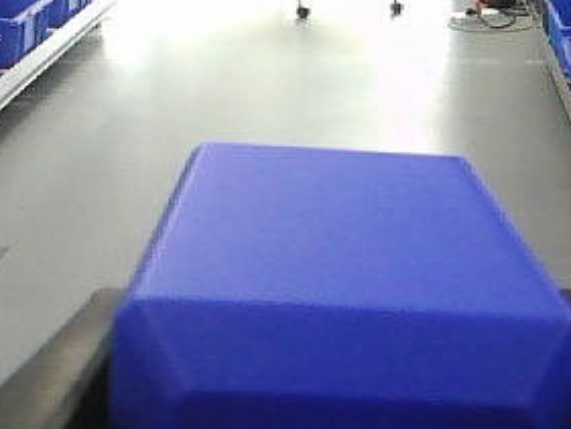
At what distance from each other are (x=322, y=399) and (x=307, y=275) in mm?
14

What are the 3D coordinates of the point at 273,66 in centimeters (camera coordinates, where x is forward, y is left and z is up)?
(378.3, 4.9, 56.3)

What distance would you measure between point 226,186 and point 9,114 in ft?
11.077

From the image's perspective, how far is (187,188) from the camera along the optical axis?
0.117 metres

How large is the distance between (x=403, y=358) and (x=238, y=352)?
0.56 inches

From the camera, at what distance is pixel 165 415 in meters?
0.087

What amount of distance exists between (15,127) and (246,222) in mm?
3274

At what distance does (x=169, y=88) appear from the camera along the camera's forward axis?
357.3cm

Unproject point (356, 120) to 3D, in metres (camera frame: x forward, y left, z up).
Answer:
(3.208, -0.227, 0.300)

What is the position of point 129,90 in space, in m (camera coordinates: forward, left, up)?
(3.563, 0.555, 0.440)

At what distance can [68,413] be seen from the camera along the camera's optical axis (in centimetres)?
8.9

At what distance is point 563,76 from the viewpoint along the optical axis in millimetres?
2823

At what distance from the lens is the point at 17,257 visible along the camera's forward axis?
96.04 inches

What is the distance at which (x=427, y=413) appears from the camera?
0.086 meters

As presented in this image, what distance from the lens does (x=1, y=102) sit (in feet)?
9.892

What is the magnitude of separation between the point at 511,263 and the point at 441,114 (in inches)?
124.31

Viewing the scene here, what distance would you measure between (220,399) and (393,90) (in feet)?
11.225

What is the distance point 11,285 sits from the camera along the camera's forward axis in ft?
7.571
